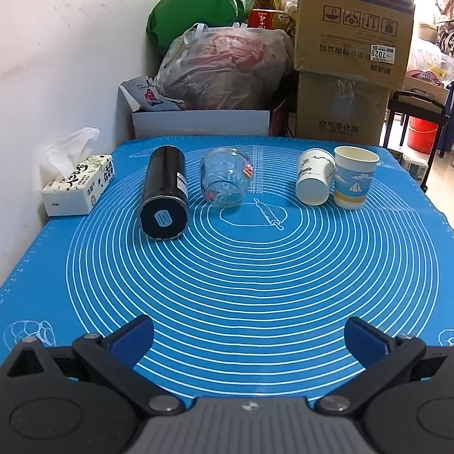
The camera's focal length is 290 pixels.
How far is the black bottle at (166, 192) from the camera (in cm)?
37.4
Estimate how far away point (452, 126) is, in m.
1.84
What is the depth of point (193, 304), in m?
0.29
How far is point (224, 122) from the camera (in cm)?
65.8
